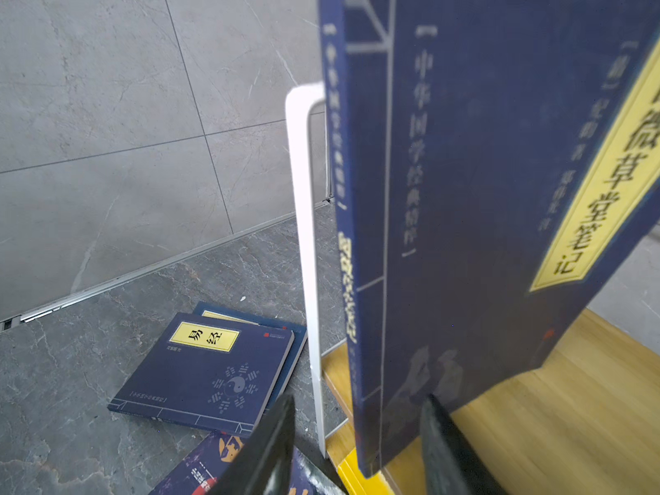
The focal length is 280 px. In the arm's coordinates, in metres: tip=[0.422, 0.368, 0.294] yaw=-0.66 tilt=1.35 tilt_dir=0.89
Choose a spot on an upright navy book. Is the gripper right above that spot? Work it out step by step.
Upright navy book: at (471, 215)
Going straight down, the gripper lands at: (361, 406)
Error right in the image ≈ 0.026 m
Error up in the image ≈ 0.025 m
Image right, in the arm's axes = (cos(yaw), sin(yaw)) = (cos(-0.66), sin(-0.66)) = (0.790, -0.613)
Image up, in the arm's axes = (-sin(yaw), cos(yaw)) = (0.613, 0.790)
Move = error right × image right + error up × image up = 0.026 × (0.790, -0.613) + 0.025 × (0.613, 0.790) = (0.036, 0.004) m
New position = tip + move = (0.422, 0.368) + (0.036, 0.004) = (0.458, 0.372) m
Length of the move = √(0.036² + 0.004²) = 0.036 m
Lined up (within 0.02 m)? 0.036 ≥ 0.02, so no
